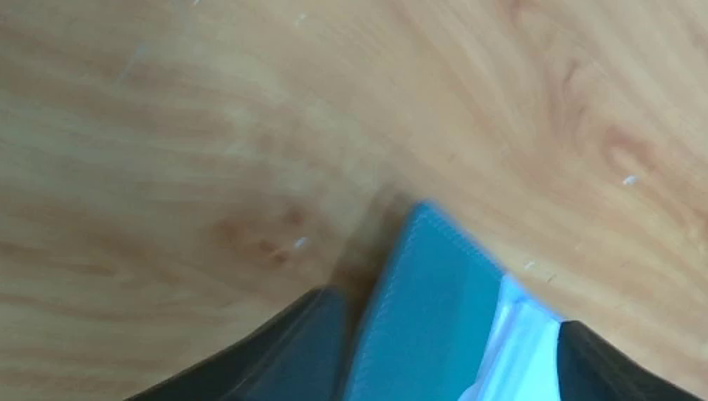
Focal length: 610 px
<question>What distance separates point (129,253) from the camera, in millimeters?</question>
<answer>142 mm</answer>
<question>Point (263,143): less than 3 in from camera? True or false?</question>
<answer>False</answer>
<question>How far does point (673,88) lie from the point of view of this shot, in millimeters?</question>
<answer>289 mm</answer>
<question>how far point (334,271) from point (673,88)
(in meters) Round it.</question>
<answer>0.21 m</answer>
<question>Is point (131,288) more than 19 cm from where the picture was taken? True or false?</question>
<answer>False</answer>
